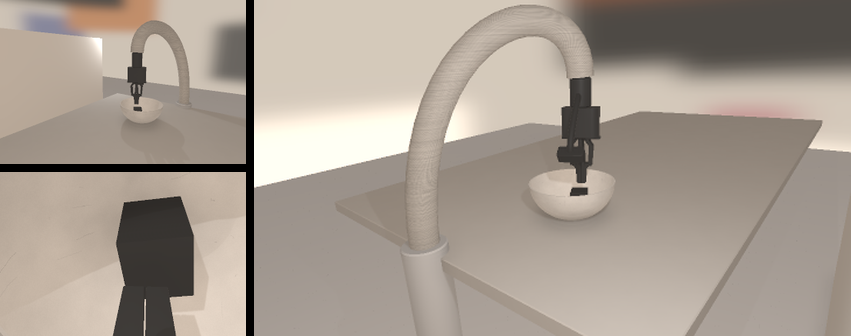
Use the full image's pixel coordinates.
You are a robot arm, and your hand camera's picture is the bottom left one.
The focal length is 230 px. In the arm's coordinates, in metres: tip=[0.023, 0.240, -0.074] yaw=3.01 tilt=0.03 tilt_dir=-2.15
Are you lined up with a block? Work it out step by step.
Block: pixel (157, 246)
Going straight down, the gripper lands at: (145, 268)
Error right in the picture ≈ 0.006 m
Error up in the picture ≈ 0.014 m
Picture right, in the arm's axes = (cos(yaw), sin(yaw)) = (cos(3.01), sin(3.01)) = (-0.991, 0.131)
Picture up, in the arm's axes = (-sin(yaw), cos(yaw)) = (-0.131, -0.991)
Move = error right × picture right + error up × picture up = 0.006 × (-0.991, 0.131) + 0.014 × (-0.131, -0.991) = (-0.008, -0.013) m
Goal = tip + move = (0.023, 0.240) + (-0.008, -0.013) = (0.015, 0.227) m
Length of the move = √((-0.008)² + (-0.013)²) = 0.015 m
Lined up (within 0.02 m)? 0.015 < 0.02, so yes
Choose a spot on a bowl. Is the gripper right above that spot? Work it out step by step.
Bowl: pixel (234, 194)
Going straight down, the gripper lands at: (145, 268)
Error right in the picture ≈ 0.059 m
Error up in the picture ≈ 0.022 m
Picture right, in the arm's axes = (cos(yaw), sin(yaw)) = (cos(3.01), sin(3.01)) = (-0.991, 0.131)
Picture up, in the arm's axes = (-sin(yaw), cos(yaw)) = (-0.131, -0.991)
Move = error right × picture right + error up × picture up = 0.059 × (-0.991, 0.131) + 0.022 × (-0.131, -0.991) = (-0.061, -0.014) m
Goal = tip + move = (0.023, 0.240) + (-0.061, -0.014) = (-0.038, 0.226) m
Length of the move = √((-0.061)² + (-0.014)²) = 0.063 m
Lined up (within 0.02 m)? 0.063 ≥ 0.02, so no
